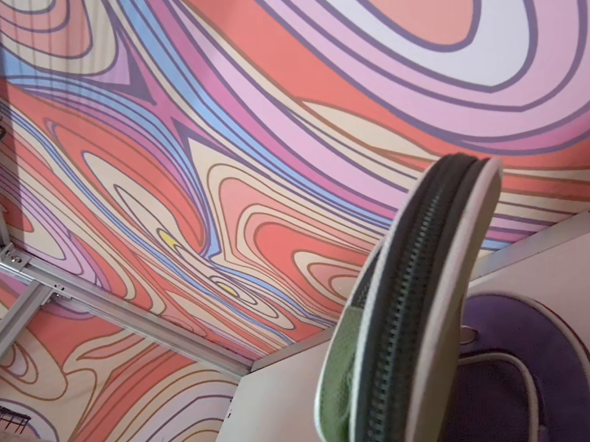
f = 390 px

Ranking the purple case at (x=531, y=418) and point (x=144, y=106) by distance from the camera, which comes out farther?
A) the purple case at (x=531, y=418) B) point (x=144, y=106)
B) point (x=144, y=106)
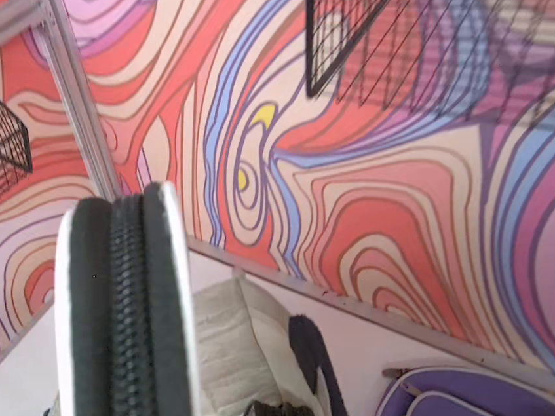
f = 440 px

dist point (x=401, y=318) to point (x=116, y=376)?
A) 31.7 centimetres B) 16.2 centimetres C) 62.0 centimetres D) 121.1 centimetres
C) 62.0 centimetres
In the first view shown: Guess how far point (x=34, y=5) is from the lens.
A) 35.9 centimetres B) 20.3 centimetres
A) 35.9 centimetres
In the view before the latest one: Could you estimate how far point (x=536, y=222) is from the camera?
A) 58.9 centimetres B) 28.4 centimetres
B) 28.4 centimetres
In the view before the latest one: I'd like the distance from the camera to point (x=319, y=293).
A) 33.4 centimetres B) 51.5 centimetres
B) 51.5 centimetres
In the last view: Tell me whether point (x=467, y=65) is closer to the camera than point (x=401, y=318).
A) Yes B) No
A) Yes
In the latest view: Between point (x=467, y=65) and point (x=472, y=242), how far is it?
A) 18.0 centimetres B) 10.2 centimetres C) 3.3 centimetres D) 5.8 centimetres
A) 18.0 centimetres
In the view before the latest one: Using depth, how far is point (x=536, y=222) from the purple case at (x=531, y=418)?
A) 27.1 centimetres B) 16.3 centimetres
B) 16.3 centimetres
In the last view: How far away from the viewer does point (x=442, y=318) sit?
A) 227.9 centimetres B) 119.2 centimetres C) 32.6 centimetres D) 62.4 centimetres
D) 62.4 centimetres
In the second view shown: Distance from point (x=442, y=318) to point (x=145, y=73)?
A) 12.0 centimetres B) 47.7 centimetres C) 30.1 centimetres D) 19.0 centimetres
B) 47.7 centimetres
